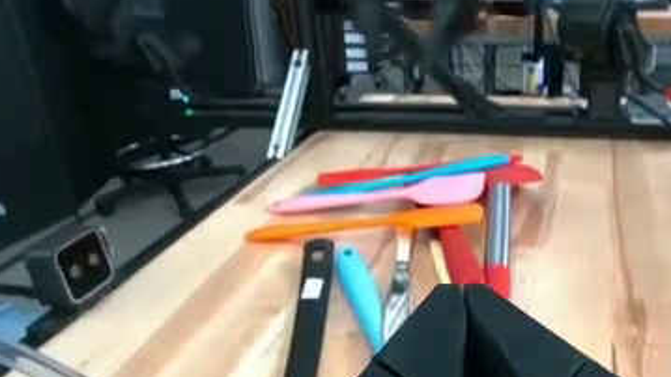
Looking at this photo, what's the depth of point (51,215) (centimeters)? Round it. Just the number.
271
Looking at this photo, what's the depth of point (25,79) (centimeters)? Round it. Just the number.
256
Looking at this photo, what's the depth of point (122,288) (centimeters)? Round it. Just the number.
49
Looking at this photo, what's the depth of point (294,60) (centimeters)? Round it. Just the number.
80
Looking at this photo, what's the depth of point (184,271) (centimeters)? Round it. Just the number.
50
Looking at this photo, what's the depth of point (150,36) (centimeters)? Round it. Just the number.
86
